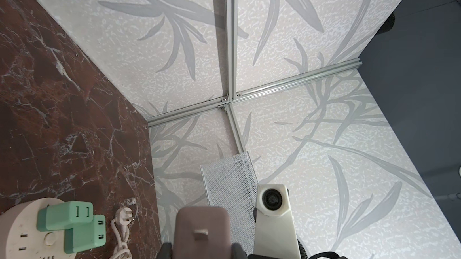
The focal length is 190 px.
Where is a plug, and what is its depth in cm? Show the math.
Pixel: (61, 216)
Edges: (62, 203), (67, 228)
Apparent size = √((67 − 62)² + (228 − 203)²) = 25 px
True size ≈ 3.1 cm
Depth = focal length × true size / apparent size = 190 × 3.1 / 25 = 23.6 cm
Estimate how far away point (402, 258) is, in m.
0.610
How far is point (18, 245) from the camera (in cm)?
20.9
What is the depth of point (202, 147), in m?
0.819
